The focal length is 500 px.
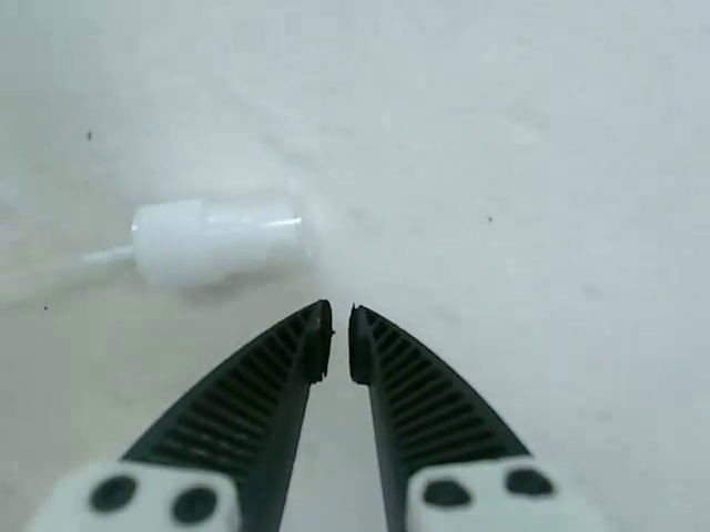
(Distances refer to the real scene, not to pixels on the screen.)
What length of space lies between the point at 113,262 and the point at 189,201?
31 mm

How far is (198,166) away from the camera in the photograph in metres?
0.143

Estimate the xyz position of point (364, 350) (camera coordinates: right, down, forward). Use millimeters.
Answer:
(0, 20, 121)

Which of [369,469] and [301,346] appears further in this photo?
[369,469]

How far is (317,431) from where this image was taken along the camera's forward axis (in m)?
0.167

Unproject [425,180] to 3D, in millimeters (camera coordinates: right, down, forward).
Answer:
(18, -25, 145)

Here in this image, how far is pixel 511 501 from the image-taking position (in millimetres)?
73

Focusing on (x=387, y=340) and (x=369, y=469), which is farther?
(x=369, y=469)

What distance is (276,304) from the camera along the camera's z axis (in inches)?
6.10

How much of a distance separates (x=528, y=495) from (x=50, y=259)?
0.146m

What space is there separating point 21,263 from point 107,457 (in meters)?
0.070

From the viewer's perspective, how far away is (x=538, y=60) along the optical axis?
0.448 feet

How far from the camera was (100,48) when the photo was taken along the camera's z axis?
13.5 centimetres

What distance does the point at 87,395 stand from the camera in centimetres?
16.4

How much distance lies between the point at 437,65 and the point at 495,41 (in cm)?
1.6

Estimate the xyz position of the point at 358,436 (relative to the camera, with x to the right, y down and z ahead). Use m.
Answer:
(-0.002, 0.057, 0.168)

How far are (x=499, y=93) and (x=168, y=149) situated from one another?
0.094m

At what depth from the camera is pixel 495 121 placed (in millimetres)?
141

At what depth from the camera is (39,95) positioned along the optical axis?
0.453 feet

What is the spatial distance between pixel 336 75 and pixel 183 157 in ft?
0.161
